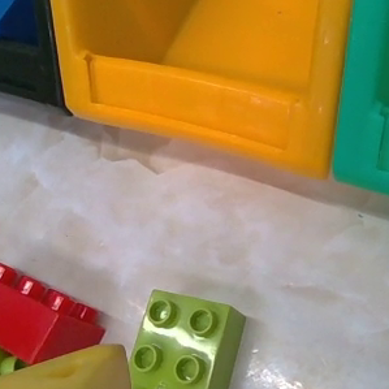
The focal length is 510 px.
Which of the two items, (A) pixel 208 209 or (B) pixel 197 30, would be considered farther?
(B) pixel 197 30

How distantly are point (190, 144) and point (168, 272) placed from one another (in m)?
0.060

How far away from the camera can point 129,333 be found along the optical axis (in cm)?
21.0

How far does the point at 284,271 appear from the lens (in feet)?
0.643

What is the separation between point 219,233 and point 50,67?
0.330 ft

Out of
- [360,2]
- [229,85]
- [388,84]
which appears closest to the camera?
[360,2]

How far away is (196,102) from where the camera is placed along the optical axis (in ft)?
0.637

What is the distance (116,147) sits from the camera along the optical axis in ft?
0.829

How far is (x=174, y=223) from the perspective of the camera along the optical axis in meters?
0.223

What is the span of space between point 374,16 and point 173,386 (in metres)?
0.133

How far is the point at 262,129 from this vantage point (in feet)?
0.596

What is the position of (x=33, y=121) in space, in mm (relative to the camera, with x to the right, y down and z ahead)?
(-84, -39, 282)

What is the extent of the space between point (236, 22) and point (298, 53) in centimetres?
4.0

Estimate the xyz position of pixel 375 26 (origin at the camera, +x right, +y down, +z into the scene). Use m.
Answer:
(0.052, -0.049, 0.142)

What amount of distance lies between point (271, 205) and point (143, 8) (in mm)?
109

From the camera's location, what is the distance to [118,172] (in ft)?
0.807

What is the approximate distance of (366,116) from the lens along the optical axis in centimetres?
15.4

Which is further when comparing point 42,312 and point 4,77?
point 4,77

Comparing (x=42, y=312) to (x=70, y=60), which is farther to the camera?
(x=70, y=60)

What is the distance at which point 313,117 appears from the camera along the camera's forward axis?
0.543 feet

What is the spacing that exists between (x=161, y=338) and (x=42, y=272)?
0.262ft

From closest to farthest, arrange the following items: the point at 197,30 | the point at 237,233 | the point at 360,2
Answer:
1. the point at 360,2
2. the point at 237,233
3. the point at 197,30

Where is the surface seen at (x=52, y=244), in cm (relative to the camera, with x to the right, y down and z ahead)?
(-6.3, 2.2, 24.2)
